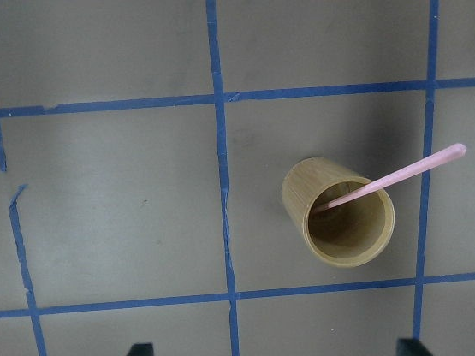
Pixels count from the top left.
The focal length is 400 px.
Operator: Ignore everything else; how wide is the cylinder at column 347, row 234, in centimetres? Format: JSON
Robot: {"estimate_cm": 7.9}
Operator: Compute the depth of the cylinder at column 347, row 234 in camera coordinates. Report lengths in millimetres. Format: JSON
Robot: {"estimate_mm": 410}
